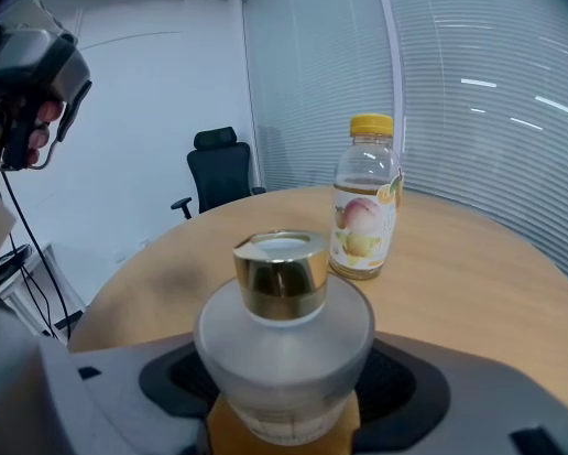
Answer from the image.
- Check the photo: how much farther is point 424,144 than point 279,214? A rough figure will do.
- Approx. 9 cm.
- What depth would a depth sensor at the camera report for point 408,144? A rough figure will do.
- Approx. 55 cm.
- Depth of point 364,273 from the viewer? A rough figure will do.
- Approx. 17 cm.
- 300 cm — is point 258,175 closer than that to the camera?
- Yep.
- Looking at this photo, what's the depth of point 404,195? A rough figure will do.
- Approx. 53 cm.
- How far does point 258,175 sit from point 268,187? A rough figure will do.
- Approx. 14 cm.
- Say the depth of point 268,187. A rough figure will do.
- Approx. 143 cm.
